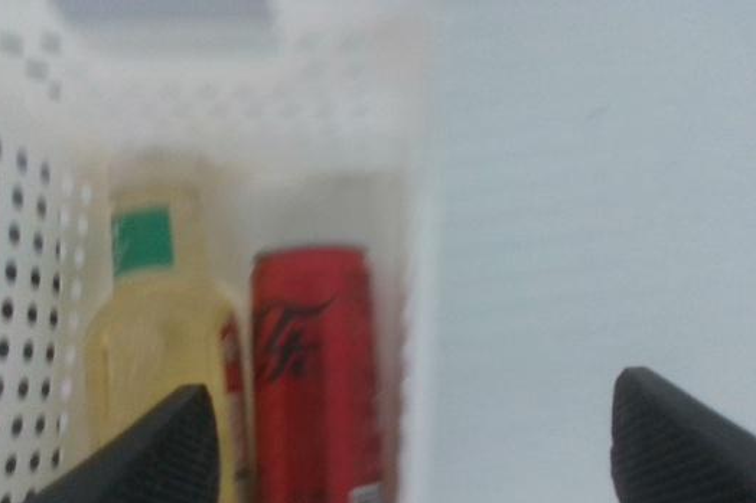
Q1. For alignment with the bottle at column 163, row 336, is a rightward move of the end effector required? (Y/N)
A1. N.

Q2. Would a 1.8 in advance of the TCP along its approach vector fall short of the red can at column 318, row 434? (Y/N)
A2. Y.

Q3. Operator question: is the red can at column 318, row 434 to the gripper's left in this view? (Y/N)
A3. Y.

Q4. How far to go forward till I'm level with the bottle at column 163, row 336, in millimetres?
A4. Around 119 mm.

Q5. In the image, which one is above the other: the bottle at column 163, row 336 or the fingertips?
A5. The bottle at column 163, row 336.

